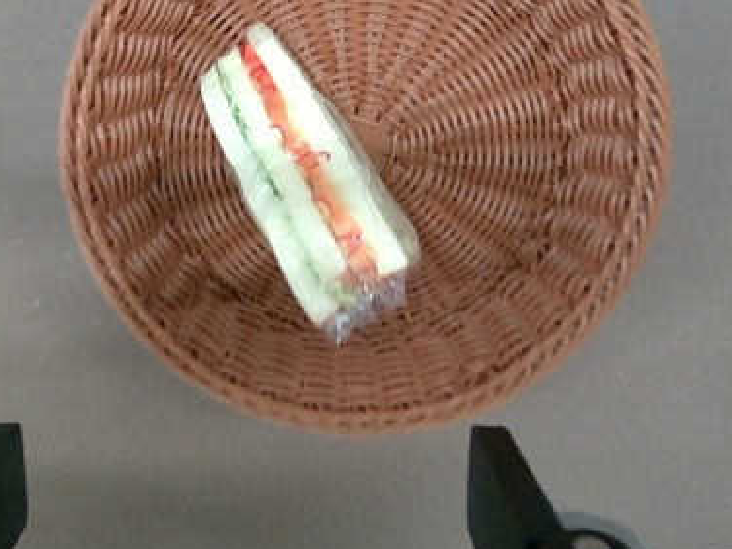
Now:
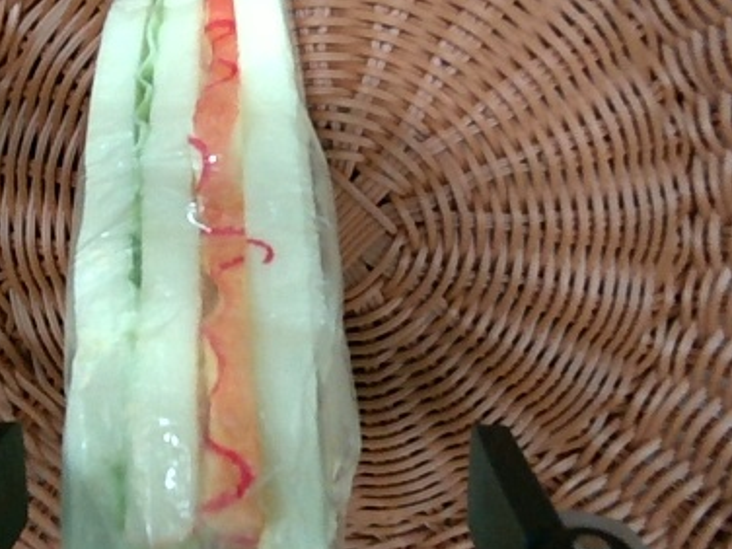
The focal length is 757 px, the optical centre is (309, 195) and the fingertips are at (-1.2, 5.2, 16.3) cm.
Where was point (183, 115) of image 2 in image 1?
[262, 117]
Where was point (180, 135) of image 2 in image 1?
[265, 126]
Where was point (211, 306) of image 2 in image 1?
[313, 187]
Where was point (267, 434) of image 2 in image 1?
[359, 221]
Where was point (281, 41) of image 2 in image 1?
[290, 64]
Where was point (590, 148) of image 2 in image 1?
[500, 78]
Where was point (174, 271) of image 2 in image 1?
[291, 180]
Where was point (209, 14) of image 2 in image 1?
[249, 67]
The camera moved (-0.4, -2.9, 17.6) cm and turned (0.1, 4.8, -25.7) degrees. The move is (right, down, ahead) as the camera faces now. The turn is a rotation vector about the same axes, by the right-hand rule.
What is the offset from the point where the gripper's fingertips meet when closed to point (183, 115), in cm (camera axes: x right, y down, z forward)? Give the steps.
Match in image 1: (262, 117)
Lens distortion: small
Corrected for the turn = (262, 117) rotated by (-0.1, -4.8, 25.7) degrees = (239, 91)
Disparity in x = 239 - 183 = 56 px
Pixels from centre = 239 - 309 = -70 px
Depth = (focal length * move right - pixels from centre * move ahead) / disparity = (757 * (-0.4) - (-70) * 17.6) / 56 = (-302.8 - (-1232)) / 56 = 929.2 / 56 = 16.6 cm
Right of the camera = (x - centre x) * depth / focal length = (183 - 309) * 16.6 / 757 = -2.8 cm
Down from the camera = (y - centre y) * depth / focal length = (115 - 195) * 16.6 / 757 = -1.8 cm
From the fingertips = (right, down, depth) - fingertips = (-2.8, -1.8, 16.6) - (-1.2, 5.2, 16.3) = (-1.6, -7.0, 0.3) cm
Between the fingers? no
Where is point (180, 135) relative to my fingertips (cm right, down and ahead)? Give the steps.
Match in image 1: (265, 126)
Lens distortion: small
Corrected for the turn = (265, 126) rotated by (-0.1, -4.8, 25.7) degrees = (237, 100)
Disparity in x = 237 - 180 = 57 px
Pixels from centre = 237 - 309 = -72 px
Depth = (focal length * move right - pixels from centre * move ahead) / disparity = (757 * (-0.4) - (-72) * 17.6) / 57 = (-302.8 - (-1267.2)) / 57 = 964.4 / 57 = 16.9 cm
Right of the camera = (x - centre x) * depth / focal length = (180 - 309) * 16.9 / 757 = -2.9 cm
Down from the camera = (y - centre y) * depth / focal length = (135 - 195) * 16.9 / 757 = -1.3 cm
From the fingertips = (right, down, depth) - fingertips = (-2.9, -1.3, 16.9) - (-1.2, 5.2, 16.3) = (-1.7, -6.5, 0.6) cm
Between the fingers? no
